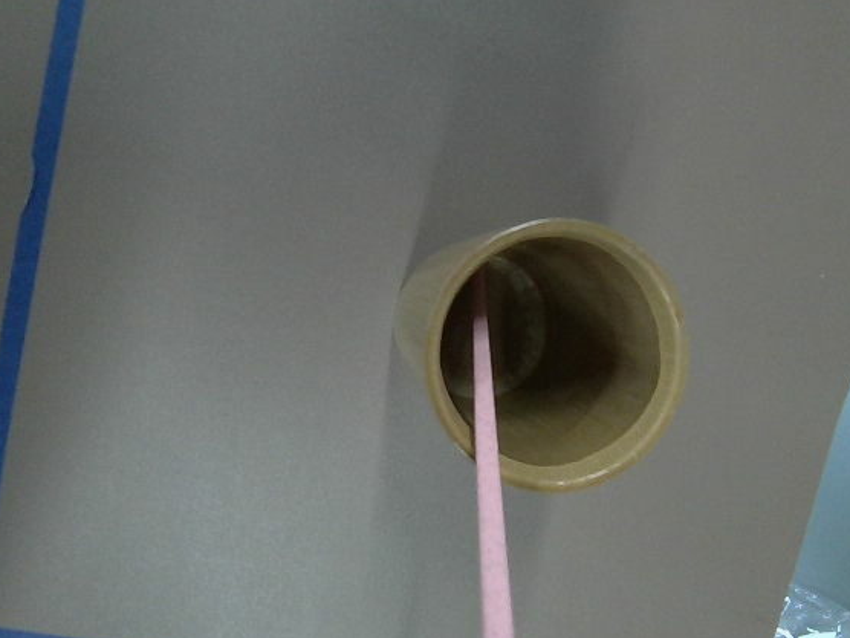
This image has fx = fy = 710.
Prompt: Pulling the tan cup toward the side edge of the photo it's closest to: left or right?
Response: right

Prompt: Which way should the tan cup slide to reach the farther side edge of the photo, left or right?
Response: left

